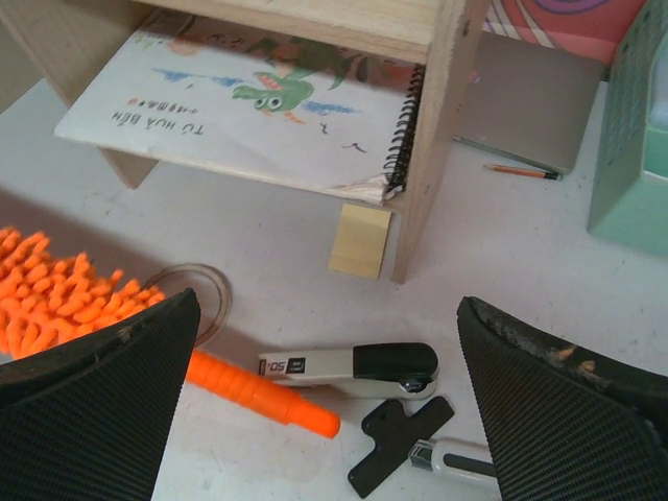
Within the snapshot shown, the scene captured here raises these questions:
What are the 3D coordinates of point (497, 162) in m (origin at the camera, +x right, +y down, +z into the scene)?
(0.190, -0.107, 0.476)

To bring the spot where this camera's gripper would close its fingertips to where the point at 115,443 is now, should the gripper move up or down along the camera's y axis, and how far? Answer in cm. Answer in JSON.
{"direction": "down", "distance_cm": 2.6}

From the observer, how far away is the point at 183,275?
41.8cm

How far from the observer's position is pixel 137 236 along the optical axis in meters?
0.445

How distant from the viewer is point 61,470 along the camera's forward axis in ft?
0.250

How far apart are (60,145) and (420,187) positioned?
479 mm

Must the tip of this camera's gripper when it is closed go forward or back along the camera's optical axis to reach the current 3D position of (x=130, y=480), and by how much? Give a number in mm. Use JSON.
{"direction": "back", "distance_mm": 48}

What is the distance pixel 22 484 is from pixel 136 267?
387mm

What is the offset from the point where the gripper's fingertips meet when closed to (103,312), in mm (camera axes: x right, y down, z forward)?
(-135, 17, 95)

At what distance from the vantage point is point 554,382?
86 millimetres

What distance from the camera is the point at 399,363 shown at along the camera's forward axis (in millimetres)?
311

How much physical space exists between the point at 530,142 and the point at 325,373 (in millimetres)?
358

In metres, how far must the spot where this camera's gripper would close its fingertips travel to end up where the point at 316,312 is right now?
0.247

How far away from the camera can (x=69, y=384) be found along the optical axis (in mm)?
77

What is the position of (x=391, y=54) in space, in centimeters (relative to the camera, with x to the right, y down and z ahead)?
(2.9, -9.8, 20.1)

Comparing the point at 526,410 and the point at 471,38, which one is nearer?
the point at 526,410

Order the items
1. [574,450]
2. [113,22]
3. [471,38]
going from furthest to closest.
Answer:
[113,22], [471,38], [574,450]

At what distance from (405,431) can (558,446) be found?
266 mm

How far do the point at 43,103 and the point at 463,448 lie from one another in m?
0.656

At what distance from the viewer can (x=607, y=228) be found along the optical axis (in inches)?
15.81

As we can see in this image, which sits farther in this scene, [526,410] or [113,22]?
[113,22]

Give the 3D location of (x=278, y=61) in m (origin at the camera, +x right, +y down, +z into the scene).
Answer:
(-0.048, -0.168, 0.357)

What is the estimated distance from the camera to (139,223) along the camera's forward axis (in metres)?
0.452

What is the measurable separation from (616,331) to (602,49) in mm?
419

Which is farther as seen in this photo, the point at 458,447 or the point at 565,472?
the point at 458,447

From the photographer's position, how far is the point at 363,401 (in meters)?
0.351

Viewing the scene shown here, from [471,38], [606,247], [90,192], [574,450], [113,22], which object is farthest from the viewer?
[90,192]
